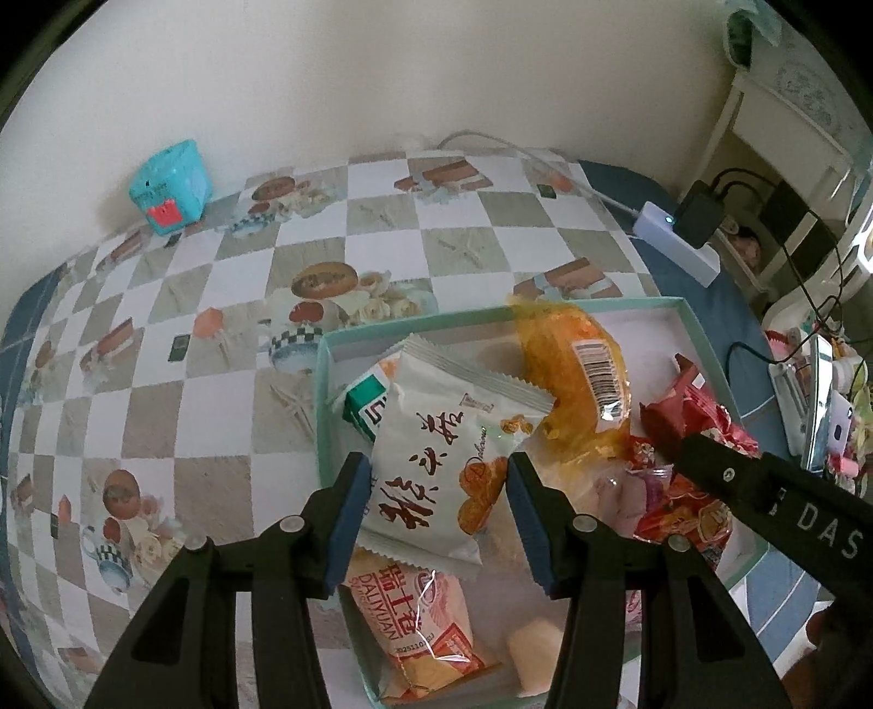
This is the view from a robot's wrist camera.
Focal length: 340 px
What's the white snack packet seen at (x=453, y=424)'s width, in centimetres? Something like 5.1 centimetres.
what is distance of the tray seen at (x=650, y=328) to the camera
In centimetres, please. 24.0 centimetres from the camera.
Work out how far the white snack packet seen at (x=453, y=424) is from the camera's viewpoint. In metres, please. Approximately 0.123 metres.
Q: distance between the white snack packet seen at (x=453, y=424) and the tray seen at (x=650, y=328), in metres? Straight line: 0.219 metres.
